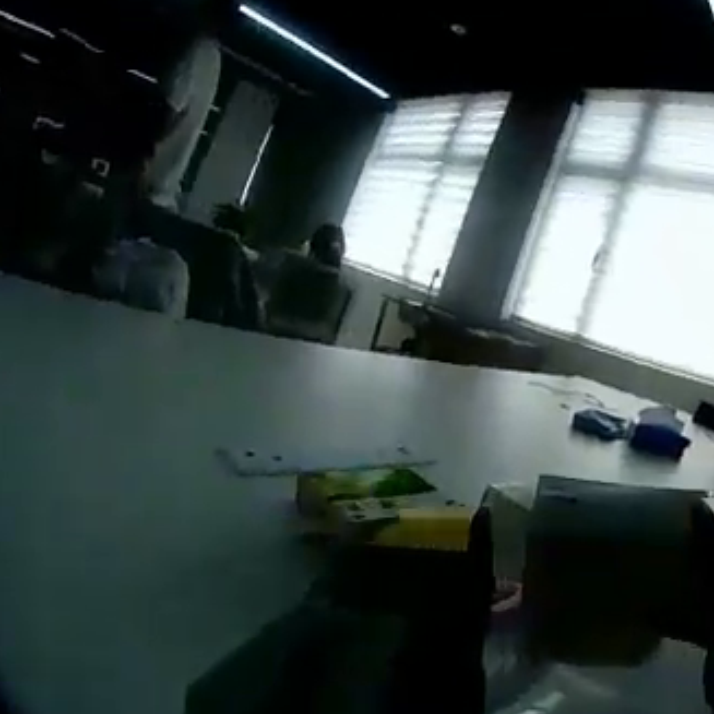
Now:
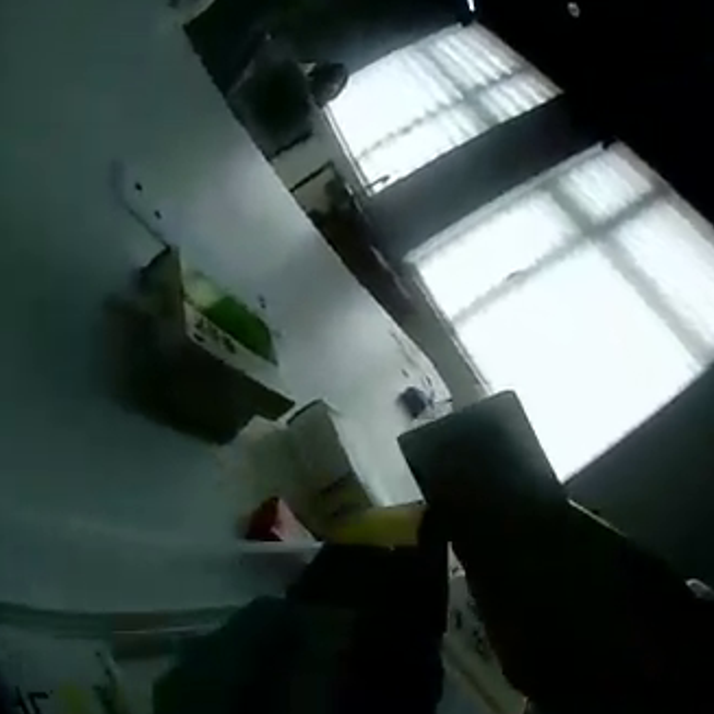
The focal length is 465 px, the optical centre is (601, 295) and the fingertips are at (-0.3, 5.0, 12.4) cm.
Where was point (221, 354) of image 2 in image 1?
[392, 513]
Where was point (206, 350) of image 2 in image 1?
[372, 519]
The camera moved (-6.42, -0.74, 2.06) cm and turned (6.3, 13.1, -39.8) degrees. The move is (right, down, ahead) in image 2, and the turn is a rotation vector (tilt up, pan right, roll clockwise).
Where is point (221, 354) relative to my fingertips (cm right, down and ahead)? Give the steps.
Same point in image 1: (392, 513)
Lens distortion: too large to triangulate
Estimated depth: about 20.3 cm
Right of the camera: about -22.3 cm
Down from the camera: about 3.5 cm
Offset = (right, down, depth) - fingertips = (-22.3, 3.5, 20.3) - (-0.3, 5.0, 12.4) = (-22.0, -1.5, 7.9) cm
Is that point where the fingertips would close? no
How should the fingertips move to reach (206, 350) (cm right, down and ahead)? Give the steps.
Same point in image 1: (372, 519)
Lens distortion: too large to triangulate
Estimated depth: about 18.8 cm
Right of the camera: about -22.1 cm
Down from the camera: about 3.1 cm
Offset = (right, down, depth) - fingertips = (-22.1, 3.1, 18.8) - (-0.3, 5.0, 12.4) = (-21.8, -1.9, 6.4) cm
Is that point where the fingertips would close? no
